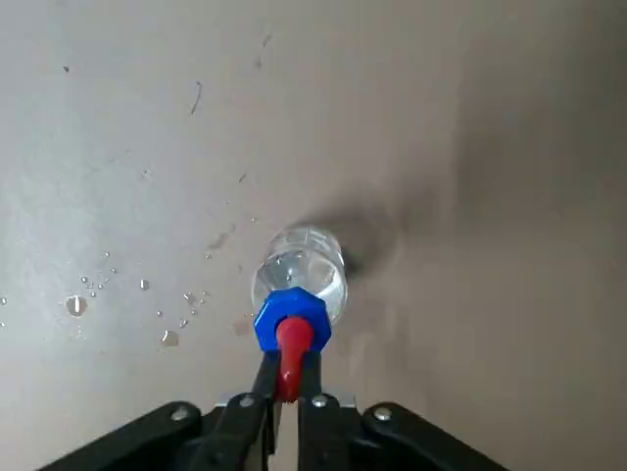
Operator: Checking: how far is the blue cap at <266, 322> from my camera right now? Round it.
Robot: 7 inches
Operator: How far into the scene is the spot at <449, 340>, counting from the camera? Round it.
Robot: 11 inches
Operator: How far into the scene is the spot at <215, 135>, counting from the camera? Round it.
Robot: 10 inches
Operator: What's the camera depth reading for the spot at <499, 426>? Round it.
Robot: 12 inches
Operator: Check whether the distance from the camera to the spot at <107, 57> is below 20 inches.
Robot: yep
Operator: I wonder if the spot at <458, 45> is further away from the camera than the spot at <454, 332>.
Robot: nope
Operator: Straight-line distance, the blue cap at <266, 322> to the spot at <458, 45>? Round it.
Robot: 8 inches
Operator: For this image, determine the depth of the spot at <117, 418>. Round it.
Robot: 12 inches
